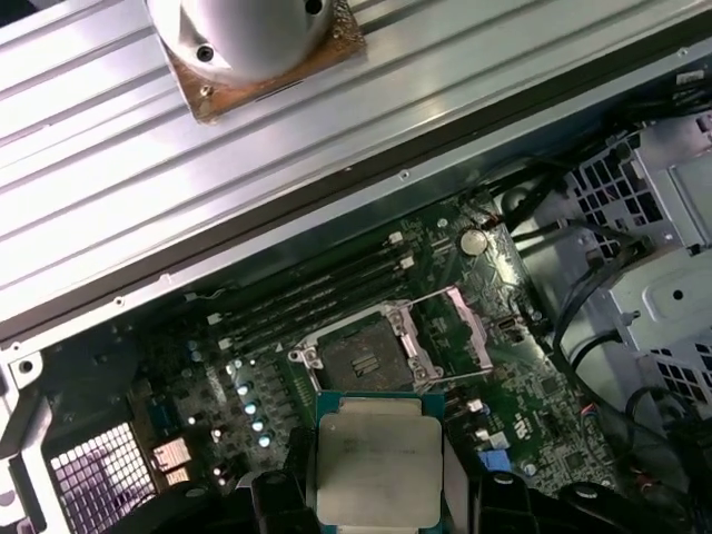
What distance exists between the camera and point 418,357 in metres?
0.329

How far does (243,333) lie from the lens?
33.6cm

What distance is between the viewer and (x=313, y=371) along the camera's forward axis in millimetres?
334

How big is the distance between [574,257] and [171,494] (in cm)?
34.0

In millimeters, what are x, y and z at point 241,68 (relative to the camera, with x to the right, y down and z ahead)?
(-88, -161, 347)

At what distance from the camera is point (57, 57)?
1.245 ft

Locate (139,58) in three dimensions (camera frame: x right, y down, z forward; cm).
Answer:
(-18.6, -18.5, 37.9)

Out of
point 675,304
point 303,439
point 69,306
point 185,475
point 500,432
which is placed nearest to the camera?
point 303,439

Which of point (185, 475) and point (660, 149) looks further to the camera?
point (185, 475)

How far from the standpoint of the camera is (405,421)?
0.151 meters

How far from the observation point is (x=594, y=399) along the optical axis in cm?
32.2

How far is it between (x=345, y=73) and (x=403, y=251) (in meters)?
0.168

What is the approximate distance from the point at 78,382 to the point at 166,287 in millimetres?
92

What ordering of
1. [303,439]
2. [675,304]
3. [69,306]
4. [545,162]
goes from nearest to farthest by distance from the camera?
1. [303,439]
2. [69,306]
3. [675,304]
4. [545,162]

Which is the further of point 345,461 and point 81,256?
point 81,256

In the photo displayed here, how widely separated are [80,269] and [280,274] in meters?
0.174

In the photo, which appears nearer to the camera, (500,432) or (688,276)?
(688,276)

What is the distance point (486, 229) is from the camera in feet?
1.119

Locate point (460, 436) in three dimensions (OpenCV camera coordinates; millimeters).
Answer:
(35, 54, 144)

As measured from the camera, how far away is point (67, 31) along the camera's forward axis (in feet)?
1.252

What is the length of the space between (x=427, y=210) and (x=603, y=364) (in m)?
0.185

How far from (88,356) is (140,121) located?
221 mm

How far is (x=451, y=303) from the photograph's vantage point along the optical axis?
33.9 centimetres
